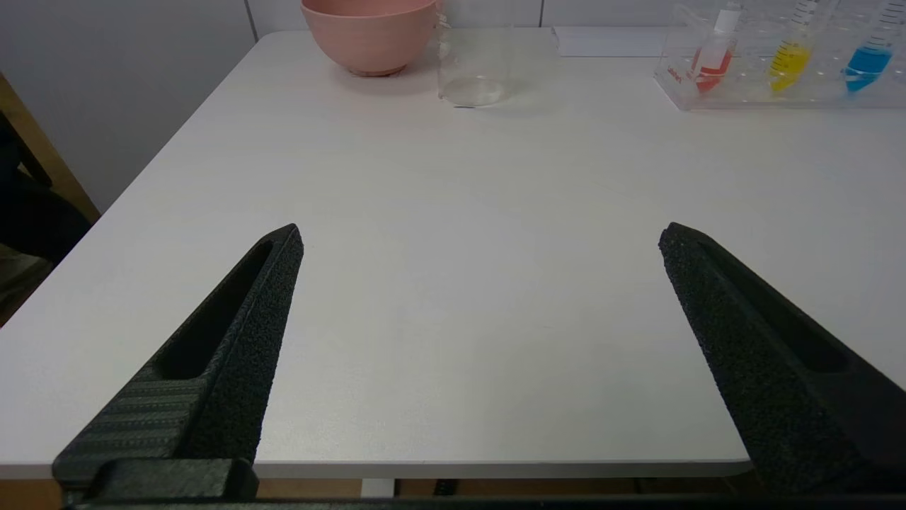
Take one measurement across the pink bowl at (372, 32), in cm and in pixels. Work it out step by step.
Actual size ≈ 12.2 cm
Edge pixels: (314, 38), (429, 38)
Size in pixels = 429 - 314 = 115 px
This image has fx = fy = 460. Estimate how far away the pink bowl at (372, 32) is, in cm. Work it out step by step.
Distance = focal length × actual size / size in pixels = 460 × 12.2 / 115 = 48.8 cm
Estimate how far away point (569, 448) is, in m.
0.213
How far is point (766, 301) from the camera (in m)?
0.088
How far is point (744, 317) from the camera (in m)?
0.087
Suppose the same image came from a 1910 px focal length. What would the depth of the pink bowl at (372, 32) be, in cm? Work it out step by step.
Distance = focal length × actual size / size in pixels = 1910 × 12.2 / 115 = 202.6 cm
